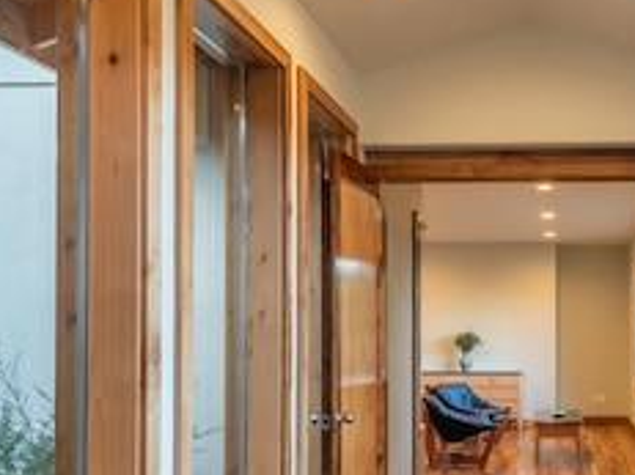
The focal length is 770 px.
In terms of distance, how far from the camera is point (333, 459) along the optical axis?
10.2 ft

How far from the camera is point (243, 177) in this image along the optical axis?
298 cm

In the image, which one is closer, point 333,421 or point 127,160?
point 127,160

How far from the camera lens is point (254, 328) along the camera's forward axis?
2908 mm

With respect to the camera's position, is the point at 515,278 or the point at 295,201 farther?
the point at 515,278

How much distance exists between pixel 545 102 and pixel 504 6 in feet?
1.60

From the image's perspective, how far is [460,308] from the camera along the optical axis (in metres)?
10.1

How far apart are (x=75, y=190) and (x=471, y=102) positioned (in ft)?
7.34

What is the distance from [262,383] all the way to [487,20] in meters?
1.99

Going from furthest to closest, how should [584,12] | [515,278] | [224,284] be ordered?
[515,278]
[584,12]
[224,284]

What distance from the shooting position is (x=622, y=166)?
137 inches

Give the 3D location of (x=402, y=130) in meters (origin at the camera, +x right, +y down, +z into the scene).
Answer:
(0.45, -0.53, 3.92)

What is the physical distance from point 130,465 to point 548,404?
870cm

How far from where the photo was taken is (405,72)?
13.0 feet

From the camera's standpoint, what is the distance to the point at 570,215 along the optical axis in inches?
311

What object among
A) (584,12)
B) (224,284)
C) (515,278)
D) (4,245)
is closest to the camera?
(4,245)

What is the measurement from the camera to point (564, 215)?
7935 mm

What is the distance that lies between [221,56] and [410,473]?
10.3ft

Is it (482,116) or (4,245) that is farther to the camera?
(482,116)

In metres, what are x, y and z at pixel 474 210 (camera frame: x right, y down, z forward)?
(1.62, -0.28, 7.81)

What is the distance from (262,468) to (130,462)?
934 mm

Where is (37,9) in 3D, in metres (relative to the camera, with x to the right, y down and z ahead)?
(-0.59, -0.50, 2.07)

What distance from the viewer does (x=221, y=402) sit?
108 inches
